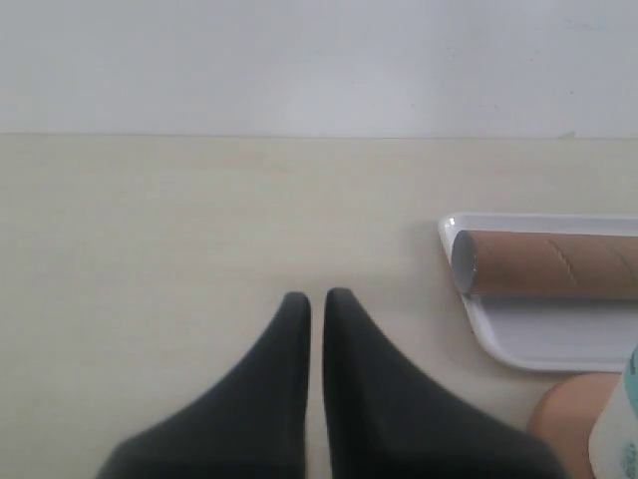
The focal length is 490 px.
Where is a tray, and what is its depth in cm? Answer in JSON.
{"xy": [536, 334], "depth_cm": 37.3}
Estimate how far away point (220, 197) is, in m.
0.541
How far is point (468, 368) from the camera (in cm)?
34.5
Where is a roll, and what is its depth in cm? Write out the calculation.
Pixel: (548, 264)
Edges: (543, 296), (545, 233)
Size in pixels = √((545 − 543)² + (296 − 233)²) = 63 px
Real size ≈ 5.0 cm
Depth = focal length × real size / size in pixels = 490 × 5.0 / 63 = 38.9 cm
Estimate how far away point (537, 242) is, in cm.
38.4
